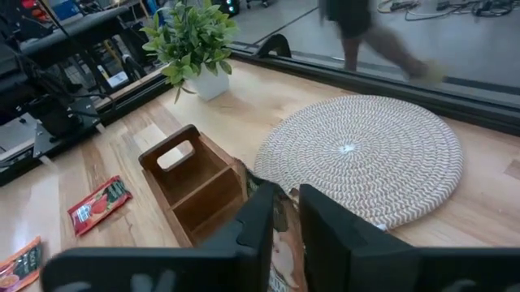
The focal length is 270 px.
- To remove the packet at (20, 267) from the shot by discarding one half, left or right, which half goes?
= left
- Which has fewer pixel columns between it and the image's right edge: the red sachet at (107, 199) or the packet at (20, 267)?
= the red sachet
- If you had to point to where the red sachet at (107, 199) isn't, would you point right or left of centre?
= right
